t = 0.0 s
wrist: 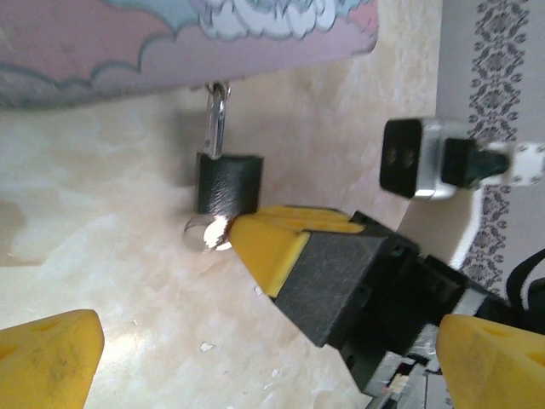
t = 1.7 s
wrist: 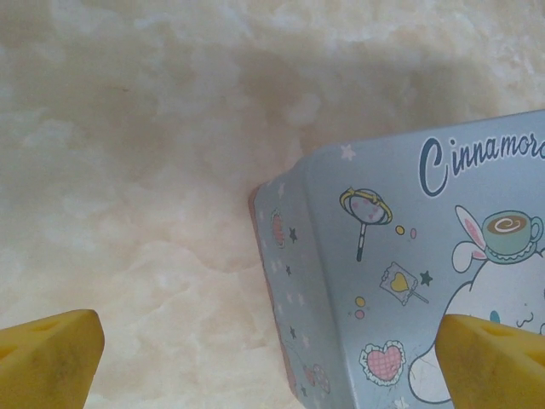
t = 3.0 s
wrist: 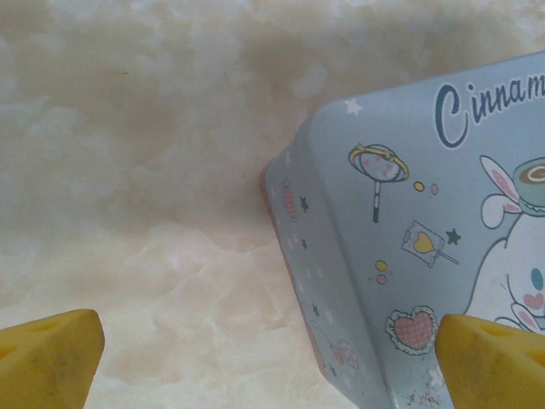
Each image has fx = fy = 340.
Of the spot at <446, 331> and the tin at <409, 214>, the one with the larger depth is the tin at <409, 214>.
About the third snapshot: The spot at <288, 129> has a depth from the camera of 0.19m.
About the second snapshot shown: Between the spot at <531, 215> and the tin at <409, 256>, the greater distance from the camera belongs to the spot at <531, 215>.
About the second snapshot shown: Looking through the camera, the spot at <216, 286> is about 0.17m away.
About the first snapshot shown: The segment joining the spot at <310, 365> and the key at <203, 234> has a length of 0.19m.
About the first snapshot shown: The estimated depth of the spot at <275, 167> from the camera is 0.23m.
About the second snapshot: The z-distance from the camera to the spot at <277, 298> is 0.17m.
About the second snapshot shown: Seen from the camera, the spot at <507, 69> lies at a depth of 0.27m.
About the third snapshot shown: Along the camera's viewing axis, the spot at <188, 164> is 0.17m out.
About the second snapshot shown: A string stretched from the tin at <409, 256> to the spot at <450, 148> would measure 0.05m.
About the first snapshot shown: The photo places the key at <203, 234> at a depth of 0.16m.
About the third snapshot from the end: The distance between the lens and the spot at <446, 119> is 0.16m.
